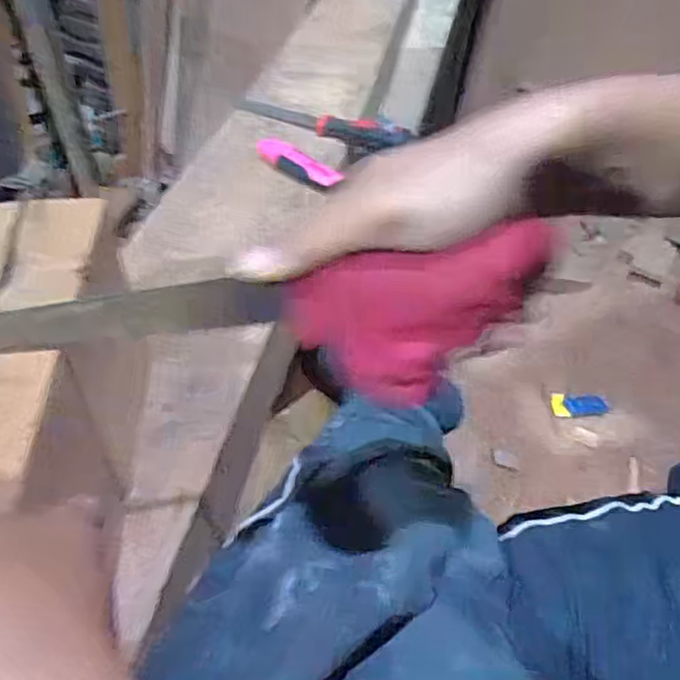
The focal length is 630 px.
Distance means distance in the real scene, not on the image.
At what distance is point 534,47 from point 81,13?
1.35 meters

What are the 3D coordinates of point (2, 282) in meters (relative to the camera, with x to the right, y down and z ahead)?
(-0.151, -0.027, 0.291)

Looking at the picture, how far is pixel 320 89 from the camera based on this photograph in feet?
2.39

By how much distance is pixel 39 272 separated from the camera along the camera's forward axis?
0.969 feet

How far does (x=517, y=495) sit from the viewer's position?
1.28m

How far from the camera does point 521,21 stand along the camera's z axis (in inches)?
47.41

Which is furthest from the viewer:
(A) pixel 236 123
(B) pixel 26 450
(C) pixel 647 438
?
(C) pixel 647 438

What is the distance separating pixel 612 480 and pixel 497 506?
0.892 ft

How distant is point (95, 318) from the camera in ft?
0.84

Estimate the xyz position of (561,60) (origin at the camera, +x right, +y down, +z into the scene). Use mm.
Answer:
(496, -626, 1349)

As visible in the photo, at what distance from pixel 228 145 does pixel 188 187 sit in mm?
75

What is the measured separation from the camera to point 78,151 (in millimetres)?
2004

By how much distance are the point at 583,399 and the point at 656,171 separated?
118.3 cm

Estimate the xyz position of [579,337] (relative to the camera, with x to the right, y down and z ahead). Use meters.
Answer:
(0.538, -0.007, 1.397)

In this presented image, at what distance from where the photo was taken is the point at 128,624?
302 mm

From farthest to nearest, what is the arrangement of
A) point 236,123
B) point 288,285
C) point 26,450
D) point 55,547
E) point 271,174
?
point 236,123
point 271,174
point 288,285
point 26,450
point 55,547

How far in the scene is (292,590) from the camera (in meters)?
0.30

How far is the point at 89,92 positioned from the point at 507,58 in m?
1.32

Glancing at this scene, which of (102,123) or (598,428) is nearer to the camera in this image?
(598,428)

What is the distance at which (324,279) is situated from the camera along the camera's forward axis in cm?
24.7

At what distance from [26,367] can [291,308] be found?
103 mm

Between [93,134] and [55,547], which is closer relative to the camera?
[55,547]

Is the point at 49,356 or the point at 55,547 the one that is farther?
the point at 49,356
